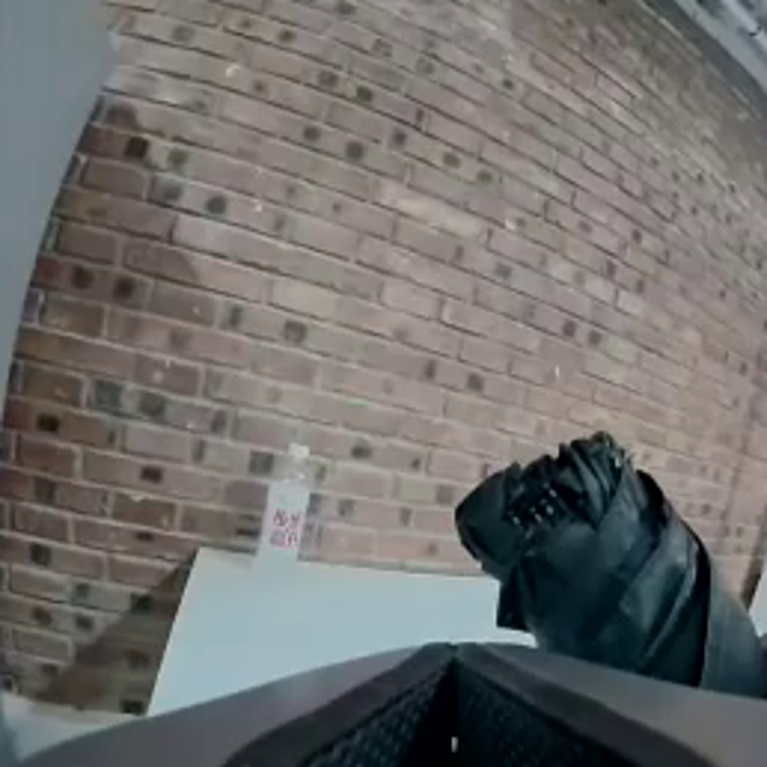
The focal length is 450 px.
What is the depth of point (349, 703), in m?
0.08
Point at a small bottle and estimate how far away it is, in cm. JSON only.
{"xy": [283, 524], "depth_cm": 65.7}
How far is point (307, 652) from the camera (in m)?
0.52
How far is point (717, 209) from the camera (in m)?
1.13
